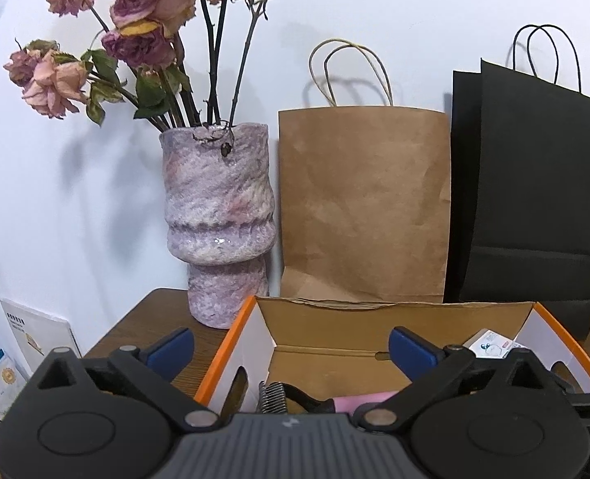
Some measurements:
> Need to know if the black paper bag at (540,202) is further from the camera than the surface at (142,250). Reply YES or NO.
NO
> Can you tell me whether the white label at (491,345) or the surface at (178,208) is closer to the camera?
the white label at (491,345)
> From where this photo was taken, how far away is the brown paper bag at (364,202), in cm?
Close to 33.5 cm.
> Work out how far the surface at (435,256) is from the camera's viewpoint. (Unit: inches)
Roughly 12.9 in.
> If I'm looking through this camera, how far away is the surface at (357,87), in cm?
Approximately 35.4 cm.
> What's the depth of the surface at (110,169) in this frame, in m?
Approximately 0.445 m.
